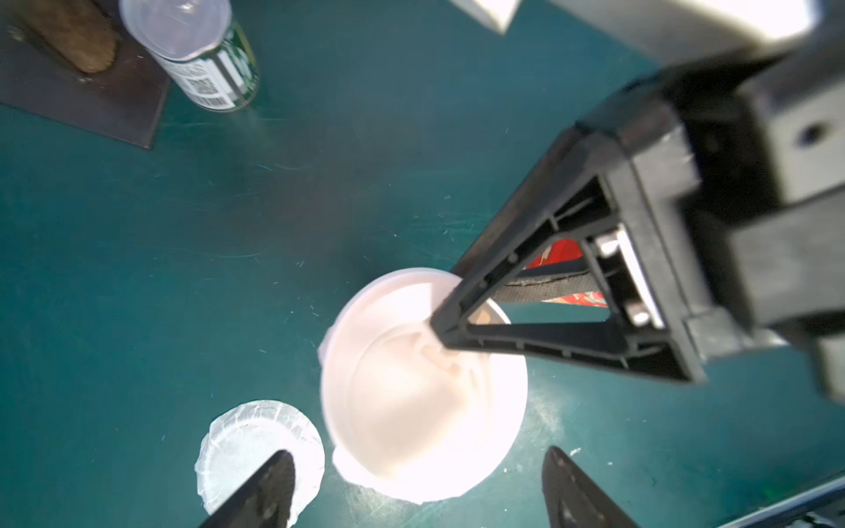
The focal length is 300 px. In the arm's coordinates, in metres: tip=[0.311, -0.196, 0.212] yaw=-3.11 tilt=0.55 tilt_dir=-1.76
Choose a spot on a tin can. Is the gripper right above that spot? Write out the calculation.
Tin can: pixel (205, 58)
Spot straight below the gripper: (410, 425)
Error right in the picture ≈ -0.143 m
Error up in the picture ≈ 0.222 m
Picture right, in the arm's axes = (cos(yaw), sin(yaw)) = (cos(-3.11), sin(-3.11)) = (-1.000, -0.032)
Picture up, in the arm's axes = (-sin(yaw), cos(yaw)) = (0.032, -1.000)
Move = error right × picture right + error up × picture up = -0.143 × (-1.000, -0.032) + 0.222 × (0.032, -1.000) = (0.150, -0.217) m
Goal = tip + move = (0.311, -0.196) + (0.150, -0.217) = (0.461, -0.413) m
Length of the move = √(0.150² + (-0.217)²) = 0.264 m
Lined up (within 0.02 m)? 0.264 ≥ 0.02, so no
